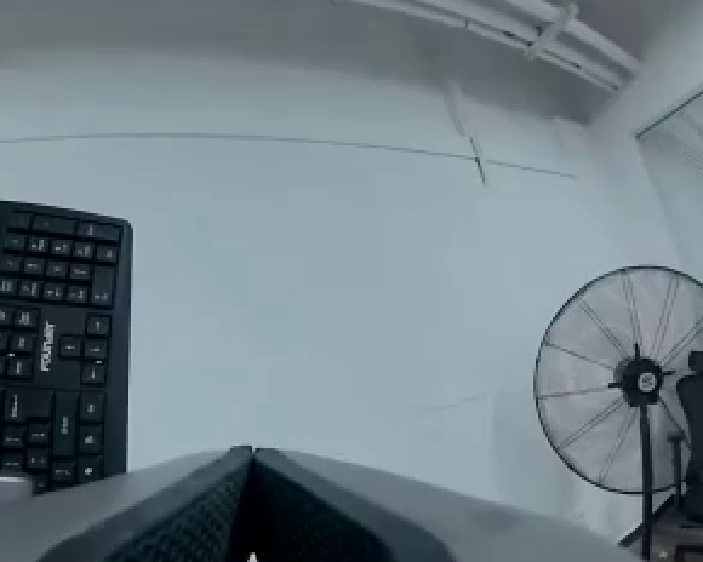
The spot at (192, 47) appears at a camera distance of 120 cm.
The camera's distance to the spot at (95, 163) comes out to 93 cm.
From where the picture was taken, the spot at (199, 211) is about 105 cm away.
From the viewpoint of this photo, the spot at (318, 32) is 151 cm away.
